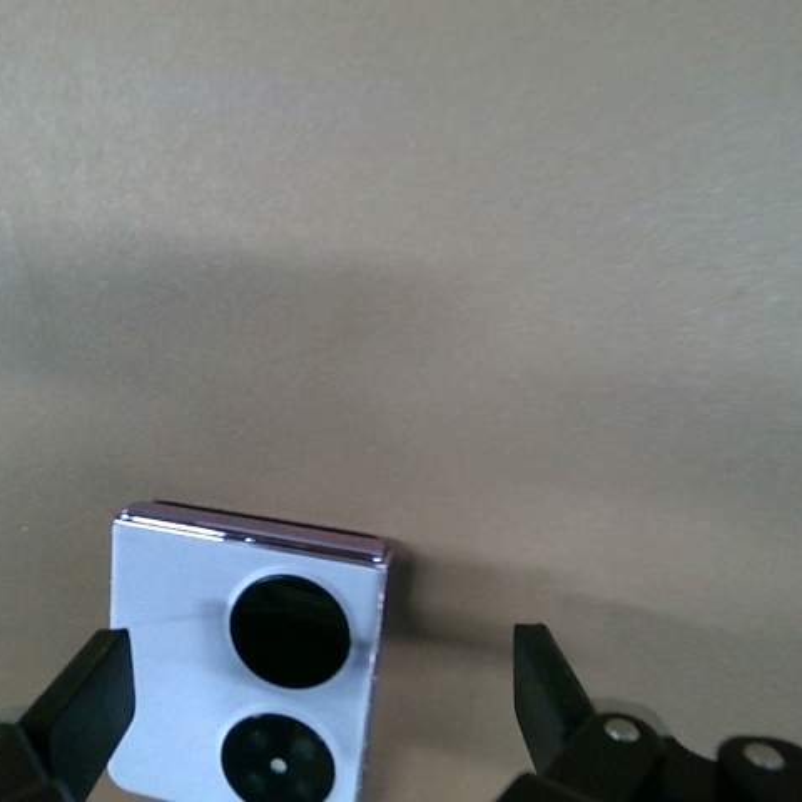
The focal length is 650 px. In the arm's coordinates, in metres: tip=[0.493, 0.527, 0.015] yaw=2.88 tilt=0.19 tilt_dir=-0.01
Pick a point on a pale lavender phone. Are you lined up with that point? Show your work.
Pale lavender phone: pixel (248, 670)
Spot straight below the gripper: (324, 639)
Gap right in the picture ≈ -0.019 m
Gap up in the picture ≈ -0.009 m
Picture right, in the arm's axes = (cos(yaw), sin(yaw)) = (cos(2.88), sin(2.88)) = (-0.966, 0.259)
Picture up, in the arm's axes = (-sin(yaw), cos(yaw)) = (-0.259, -0.966)
Move = gap right × picture right + gap up × picture up = -0.019 × (-0.966, 0.259) + (-0.009) × (-0.259, -0.966) = (0.021, 0.004) m
Goal = tip + move = (0.493, 0.527) + (0.021, 0.004) = (0.514, 0.531) m
Length of the move = √(0.021² + 0.004²) = 0.021 m
Lined up (within 0.02 m)? 0.021 ≥ 0.02, so no
